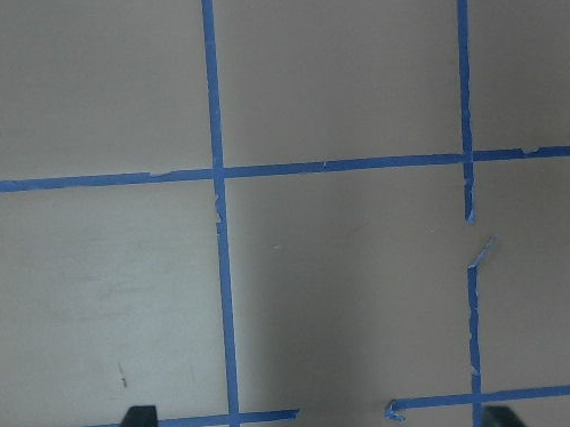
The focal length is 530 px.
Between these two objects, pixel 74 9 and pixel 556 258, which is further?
pixel 556 258

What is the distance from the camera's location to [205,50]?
49.7 cm

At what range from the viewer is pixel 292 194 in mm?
508

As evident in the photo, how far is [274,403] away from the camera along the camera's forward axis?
0.514 meters

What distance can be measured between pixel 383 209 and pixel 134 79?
0.873 feet

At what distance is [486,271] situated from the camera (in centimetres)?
52.3

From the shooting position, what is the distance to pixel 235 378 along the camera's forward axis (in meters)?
0.510

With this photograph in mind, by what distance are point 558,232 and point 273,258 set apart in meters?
0.283

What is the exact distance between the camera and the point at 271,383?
513mm

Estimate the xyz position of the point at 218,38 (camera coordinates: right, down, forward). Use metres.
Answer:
(-0.062, -0.164, 0.498)

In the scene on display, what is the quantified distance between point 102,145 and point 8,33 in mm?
132

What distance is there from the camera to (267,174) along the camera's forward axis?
0.505m

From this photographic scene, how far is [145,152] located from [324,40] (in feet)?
0.655

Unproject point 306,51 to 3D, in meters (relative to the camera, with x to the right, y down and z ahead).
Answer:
(0.020, -0.153, 0.504)

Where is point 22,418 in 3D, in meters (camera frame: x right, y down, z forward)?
(-0.252, 0.197, 0.497)

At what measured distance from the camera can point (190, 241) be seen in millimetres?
503

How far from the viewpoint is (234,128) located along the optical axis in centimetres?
50.2

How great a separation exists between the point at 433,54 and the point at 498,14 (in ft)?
0.243

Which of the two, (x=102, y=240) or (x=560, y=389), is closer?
(x=102, y=240)

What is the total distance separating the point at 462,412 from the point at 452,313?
10.1 cm
